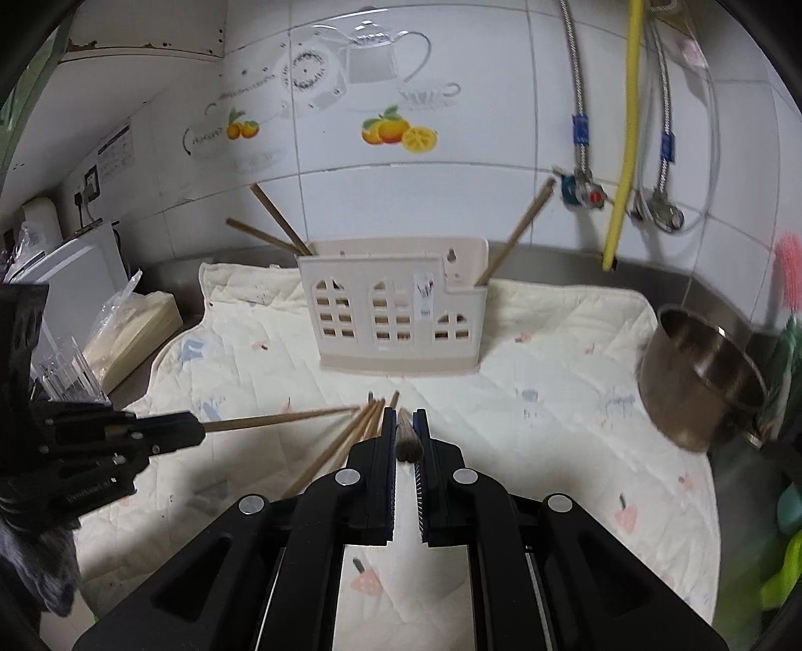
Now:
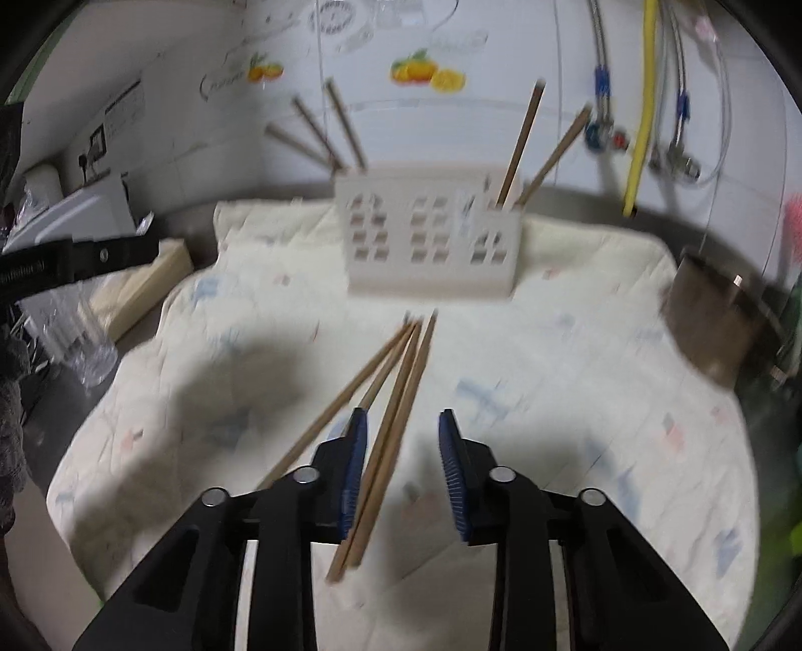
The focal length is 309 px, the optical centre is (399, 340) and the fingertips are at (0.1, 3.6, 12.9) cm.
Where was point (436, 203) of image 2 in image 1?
[396, 285]
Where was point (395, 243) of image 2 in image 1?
[359, 324]
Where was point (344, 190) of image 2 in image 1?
[309, 270]
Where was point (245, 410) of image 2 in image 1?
[224, 479]
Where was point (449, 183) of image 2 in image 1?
[409, 264]
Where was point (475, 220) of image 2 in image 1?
[436, 300]
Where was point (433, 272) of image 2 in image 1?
[397, 350]
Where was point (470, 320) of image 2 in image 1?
[431, 401]
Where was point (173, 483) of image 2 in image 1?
[164, 538]
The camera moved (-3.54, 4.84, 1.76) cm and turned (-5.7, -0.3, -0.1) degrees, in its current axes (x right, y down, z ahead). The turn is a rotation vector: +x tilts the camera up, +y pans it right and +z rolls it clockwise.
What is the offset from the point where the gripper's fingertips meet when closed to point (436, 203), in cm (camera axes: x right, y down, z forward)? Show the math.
In image 1: (396, 285)
Lens distortion: too large to triangulate
Estimated depth ≈ 26.9 cm
Right of the camera ≈ 3.4 cm
Down from the camera ≈ -12.9 cm
From the fingertips = (right, down, depth) - fingertips = (3.4, -12.9, 26.9) - (0.1, 3.6, 12.9) = (3.3, -16.5, 14.0) cm
Between the fingers? no
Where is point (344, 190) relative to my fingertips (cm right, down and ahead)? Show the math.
In image 1: (309, 270)
Lens distortion: too large to triangulate
Estimated depth ≈ 27.3 cm
Right of the camera ≈ -5.4 cm
Down from the camera ≈ -14.7 cm
From the fingertips = (right, down, depth) - fingertips = (-5.4, -14.7, 27.3) - (0.1, 3.6, 12.9) = (-5.5, -18.3, 14.4) cm
Between the fingers? no
